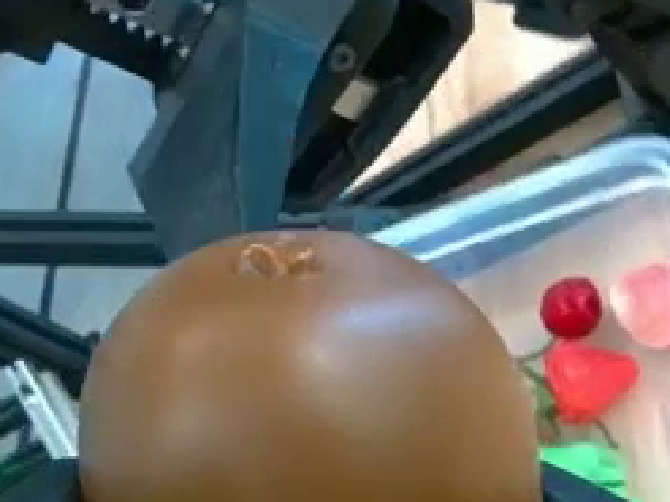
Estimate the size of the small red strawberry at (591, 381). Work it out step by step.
Actual size: about 3.2 cm
Opposite edges: (549, 381), (636, 381)
Apparent size = 636 - 549 = 87 px
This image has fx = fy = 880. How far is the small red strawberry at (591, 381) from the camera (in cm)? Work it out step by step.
Distance from the camera = focal length * actual size / apparent size = 880 * 3.2 / 87 = 32.4 cm
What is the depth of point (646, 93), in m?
0.347
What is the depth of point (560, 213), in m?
0.334
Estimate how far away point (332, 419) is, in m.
0.080
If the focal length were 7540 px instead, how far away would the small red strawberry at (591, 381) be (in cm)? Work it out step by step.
Distance from the camera = focal length * actual size / apparent size = 7540 * 3.2 / 87 = 277.3 cm
